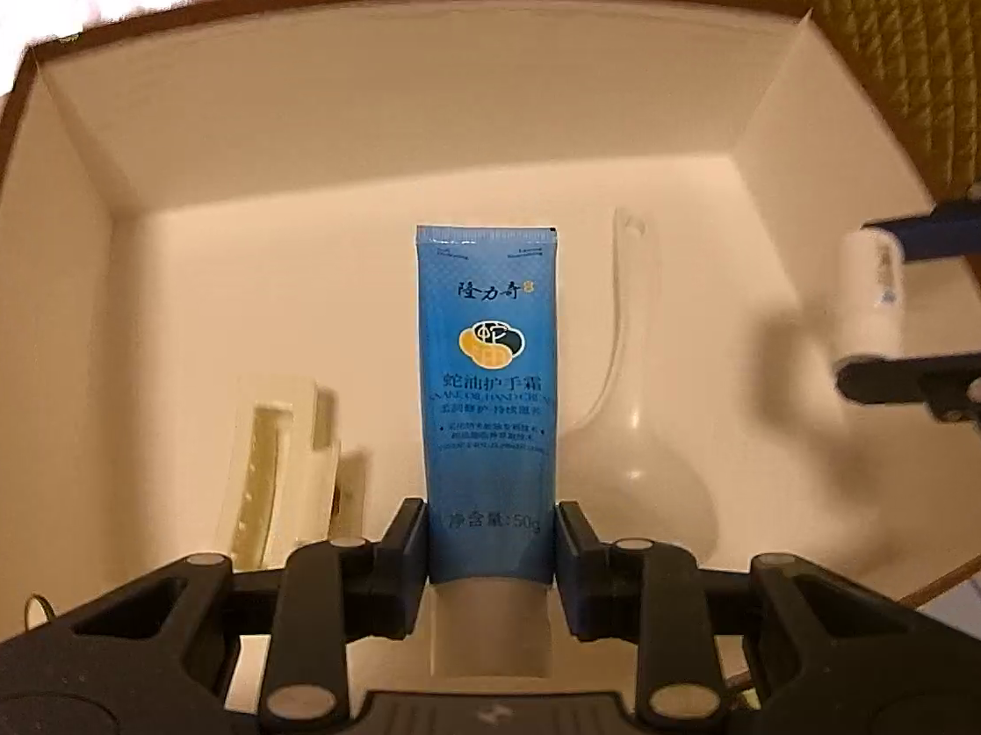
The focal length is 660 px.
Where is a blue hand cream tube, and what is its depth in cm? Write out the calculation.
Position in the image: (476, 607)
Edges: (424, 451), (554, 450)
Size in the image = sqrt((554 - 424)**2 + (451 - 450)**2) = 130 px
True size ~ 2.8 cm
Distance from the camera = focal length * true size / size in the image = 660 * 2.8 / 130 = 14.2 cm
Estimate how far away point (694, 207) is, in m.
0.33
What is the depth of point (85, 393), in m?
0.22
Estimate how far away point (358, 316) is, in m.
0.28
